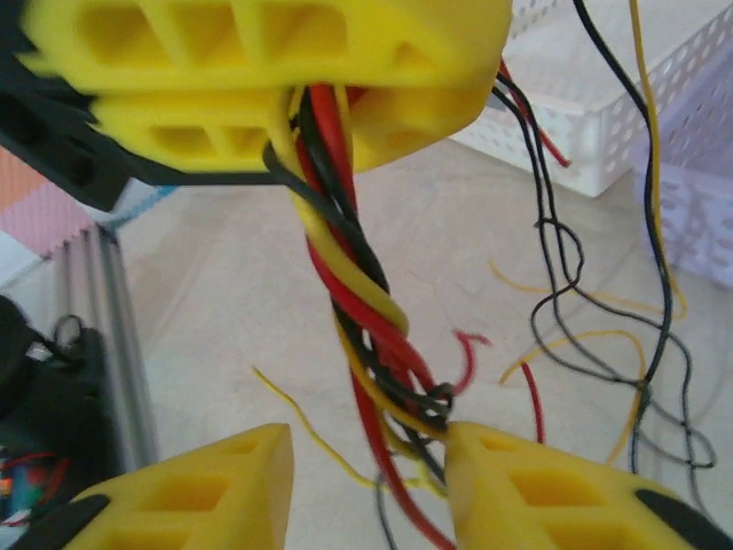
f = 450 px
side shift to align with the white basket seen at (586, 114):
12.9 cm to the right
gripper-frame up/down to the white basket seen at (586, 114):
4.3 cm up
the white basket seen at (586, 114) ahead of fingertips along the gripper's pointing direction:
20.8 cm
